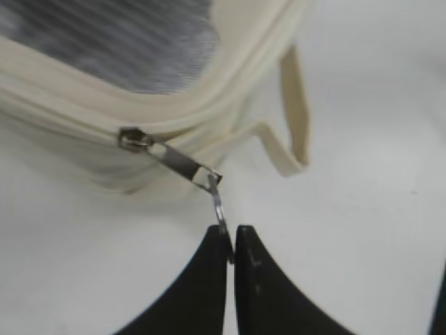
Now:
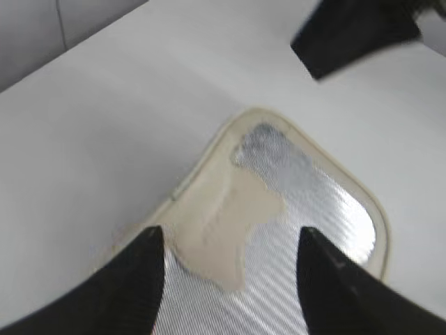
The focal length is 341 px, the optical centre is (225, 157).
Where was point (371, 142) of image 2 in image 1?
out of view
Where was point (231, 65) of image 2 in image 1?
out of view
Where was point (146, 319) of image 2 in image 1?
on the gripper
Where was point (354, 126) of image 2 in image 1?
out of view
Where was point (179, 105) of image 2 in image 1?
out of view
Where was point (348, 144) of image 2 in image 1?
out of view
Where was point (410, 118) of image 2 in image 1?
out of view
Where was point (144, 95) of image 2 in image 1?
out of view
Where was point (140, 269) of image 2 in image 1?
on the gripper
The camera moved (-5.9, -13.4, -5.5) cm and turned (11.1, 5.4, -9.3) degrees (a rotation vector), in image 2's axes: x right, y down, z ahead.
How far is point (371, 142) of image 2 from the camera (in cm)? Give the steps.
In image 1: out of view, so can't triangulate
Depth by eye ≈ 39.0 cm
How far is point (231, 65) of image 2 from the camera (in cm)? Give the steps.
In image 1: out of view, so can't triangulate
Depth by eye ≈ 39.9 cm
